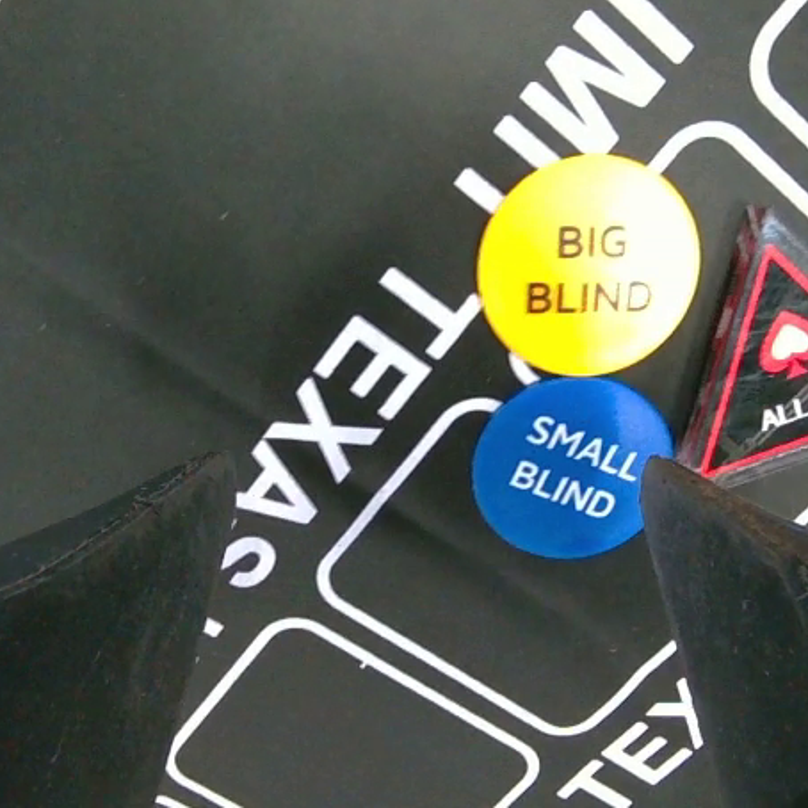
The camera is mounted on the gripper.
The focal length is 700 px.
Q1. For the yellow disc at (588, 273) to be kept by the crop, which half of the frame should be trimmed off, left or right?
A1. left

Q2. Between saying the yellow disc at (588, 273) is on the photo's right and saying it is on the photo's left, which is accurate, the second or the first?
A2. the first

